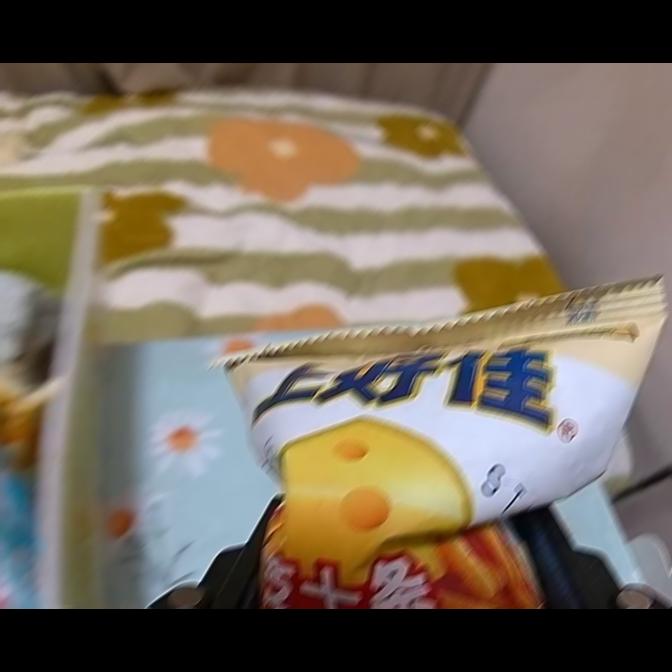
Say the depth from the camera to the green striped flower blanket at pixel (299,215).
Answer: 780mm or so.
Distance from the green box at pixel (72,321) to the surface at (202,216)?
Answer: My estimate is 548mm.
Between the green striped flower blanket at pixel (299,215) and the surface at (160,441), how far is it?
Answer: Around 555mm, point to point.
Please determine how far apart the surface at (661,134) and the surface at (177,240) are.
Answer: I'd say 864mm.
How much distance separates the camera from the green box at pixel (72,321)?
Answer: Roughly 209mm from the viewpoint.
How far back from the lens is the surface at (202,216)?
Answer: About 718mm from the camera.
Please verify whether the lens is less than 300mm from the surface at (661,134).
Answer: no
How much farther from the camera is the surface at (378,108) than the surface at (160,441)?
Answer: I'd say 848mm.
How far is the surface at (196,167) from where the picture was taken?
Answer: I'd estimate 797mm.
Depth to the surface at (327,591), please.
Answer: Somewhere near 69mm.
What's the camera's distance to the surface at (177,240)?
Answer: The depth is 663mm.
